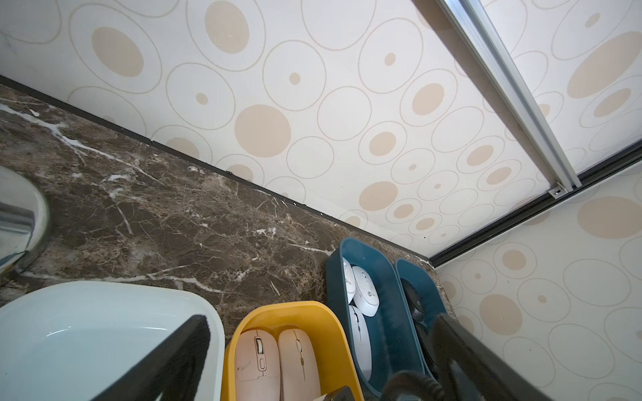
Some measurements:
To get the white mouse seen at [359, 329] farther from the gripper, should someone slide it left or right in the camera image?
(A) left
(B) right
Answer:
B
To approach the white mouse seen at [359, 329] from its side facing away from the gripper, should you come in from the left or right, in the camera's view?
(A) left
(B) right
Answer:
B
